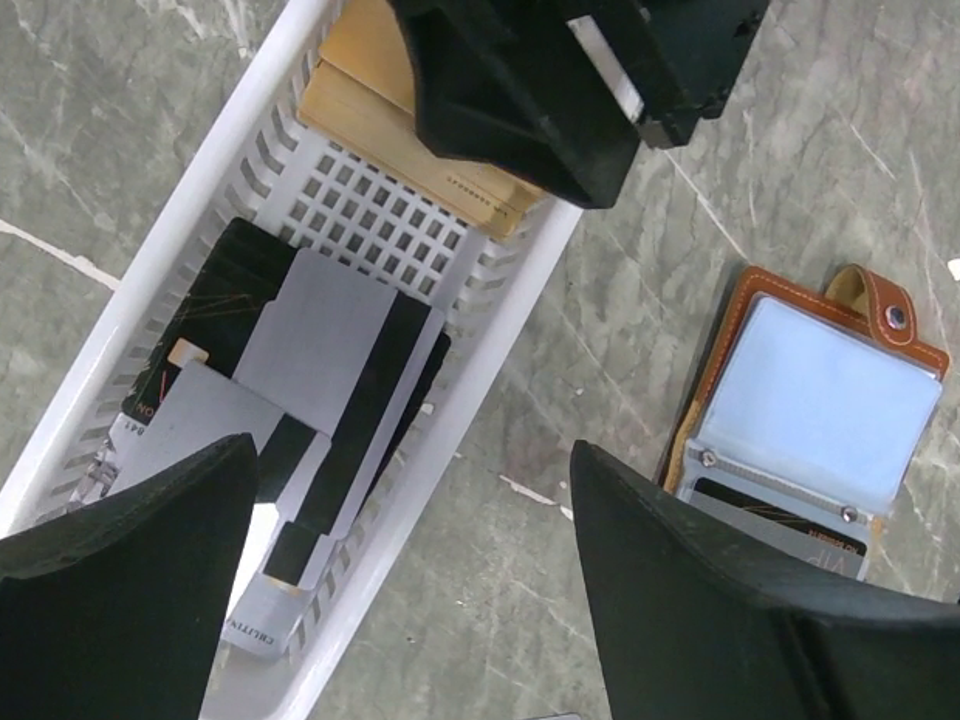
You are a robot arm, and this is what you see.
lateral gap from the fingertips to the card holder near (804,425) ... Right: 0.151 m.
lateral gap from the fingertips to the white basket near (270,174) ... Left: 0.054 m.
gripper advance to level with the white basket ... 0.120 m.
